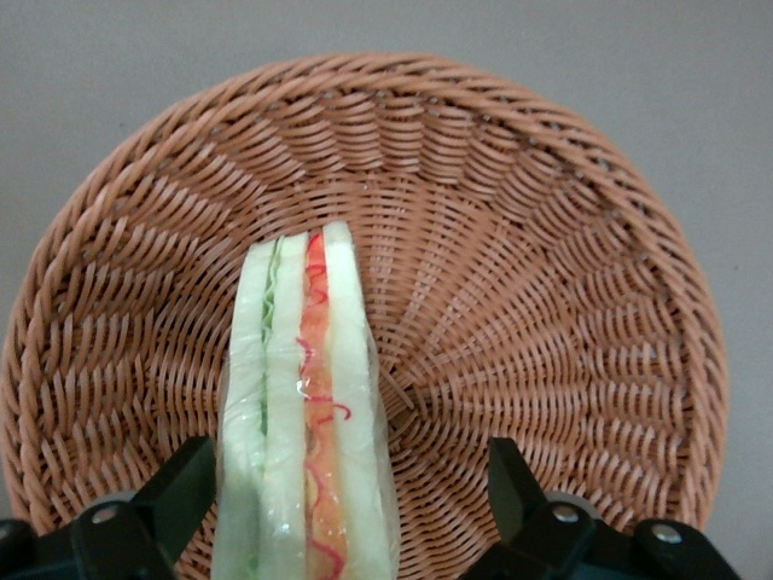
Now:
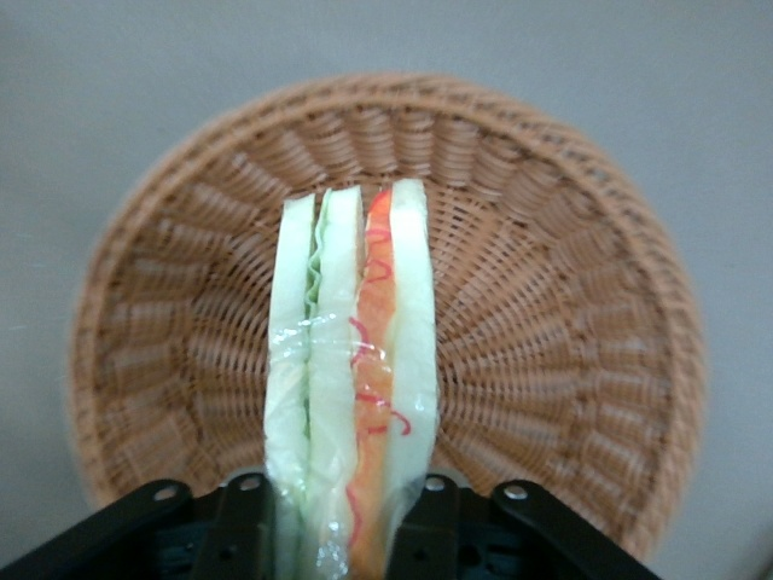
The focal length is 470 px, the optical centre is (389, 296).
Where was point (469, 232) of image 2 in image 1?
[462, 233]
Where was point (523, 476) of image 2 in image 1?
hidden
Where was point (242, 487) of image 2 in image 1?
on the gripper
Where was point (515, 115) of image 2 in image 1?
[511, 100]
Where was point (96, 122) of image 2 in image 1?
[45, 116]
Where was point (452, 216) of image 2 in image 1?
[443, 216]
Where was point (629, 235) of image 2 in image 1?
[638, 229]
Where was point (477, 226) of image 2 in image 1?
[471, 227]
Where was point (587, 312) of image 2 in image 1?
[591, 318]
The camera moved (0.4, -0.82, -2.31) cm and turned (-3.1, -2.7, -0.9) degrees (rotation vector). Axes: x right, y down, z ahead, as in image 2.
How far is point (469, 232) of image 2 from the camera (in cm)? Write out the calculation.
Same point in image 1: (462, 233)
Lens distortion: small
Without the rotation = (462, 233) rotated by (3.1, 2.7, 0.9) degrees = (487, 208)
Shift in y = 208 - 232 = -24 px
Pixels from centre = 208 - 296 = -88 px
Depth = (focal length * move down - pixels from centre * move ahead) / shift = (470 * (-0.82) - (-88) * (-2.31)) / (-24) = (-385.4 - 203.28) / (-24) = -588.68 / (-24) = 24.5 cm
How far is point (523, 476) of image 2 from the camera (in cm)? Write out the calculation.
Same point in image 1: hidden, so can't triangulate
Depth by eye ~ 26.2 cm
